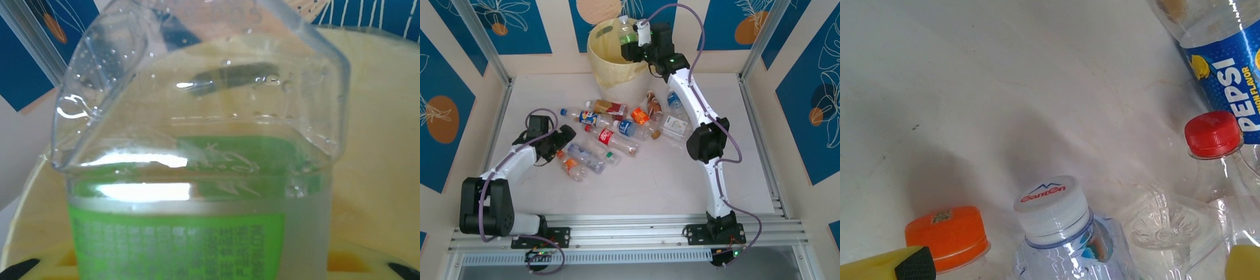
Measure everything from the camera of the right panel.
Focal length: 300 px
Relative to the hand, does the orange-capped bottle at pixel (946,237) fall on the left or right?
I'd say left.

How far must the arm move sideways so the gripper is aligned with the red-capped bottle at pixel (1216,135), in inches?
Around 3.2 in to the right.

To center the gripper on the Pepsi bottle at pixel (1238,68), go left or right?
It's right for the Pepsi bottle at pixel (1238,68).

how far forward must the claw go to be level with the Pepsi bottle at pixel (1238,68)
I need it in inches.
3.7 in in the pointing direction.

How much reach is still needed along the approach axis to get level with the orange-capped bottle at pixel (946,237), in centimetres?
2.0 cm or so.

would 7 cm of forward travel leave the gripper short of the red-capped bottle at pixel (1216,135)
Yes

